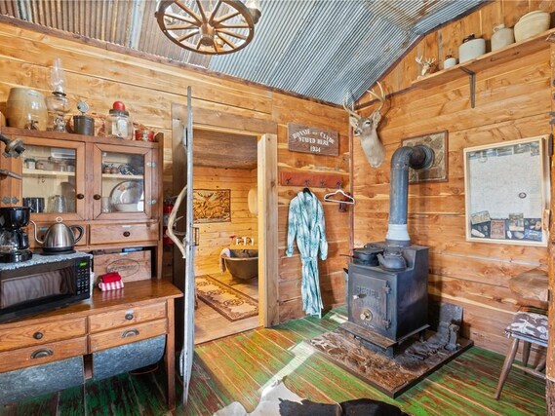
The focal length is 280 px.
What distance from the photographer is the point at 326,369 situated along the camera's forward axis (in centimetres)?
231

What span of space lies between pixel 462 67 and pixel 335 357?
274 cm

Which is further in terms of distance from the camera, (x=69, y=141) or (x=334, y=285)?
(x=334, y=285)

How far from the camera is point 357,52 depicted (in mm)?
2942

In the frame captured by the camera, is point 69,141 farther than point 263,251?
No

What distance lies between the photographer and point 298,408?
1855 mm

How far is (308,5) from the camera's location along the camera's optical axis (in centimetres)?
236

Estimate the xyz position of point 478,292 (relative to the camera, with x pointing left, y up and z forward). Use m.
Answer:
(-1.82, -0.77, 2.65)

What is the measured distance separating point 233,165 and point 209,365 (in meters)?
3.97

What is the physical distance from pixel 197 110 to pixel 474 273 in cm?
295

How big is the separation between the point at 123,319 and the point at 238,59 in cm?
235

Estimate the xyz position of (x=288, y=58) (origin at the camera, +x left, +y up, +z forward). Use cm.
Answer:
(-10, 148, 280)

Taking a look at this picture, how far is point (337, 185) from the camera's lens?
3598mm

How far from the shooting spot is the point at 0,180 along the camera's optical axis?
1.53 meters

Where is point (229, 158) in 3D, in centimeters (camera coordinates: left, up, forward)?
(85, 88, 496)

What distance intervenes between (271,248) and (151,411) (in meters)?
1.69

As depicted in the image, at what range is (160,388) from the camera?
2.02m

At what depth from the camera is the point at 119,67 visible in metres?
2.20

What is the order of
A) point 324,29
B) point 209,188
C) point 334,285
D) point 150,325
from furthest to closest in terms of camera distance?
point 209,188 > point 334,285 > point 324,29 > point 150,325

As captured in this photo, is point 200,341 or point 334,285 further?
point 334,285

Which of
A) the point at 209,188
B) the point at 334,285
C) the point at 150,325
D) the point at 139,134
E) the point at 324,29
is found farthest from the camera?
the point at 209,188

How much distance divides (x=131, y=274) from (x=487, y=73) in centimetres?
341

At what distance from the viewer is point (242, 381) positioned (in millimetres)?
2139
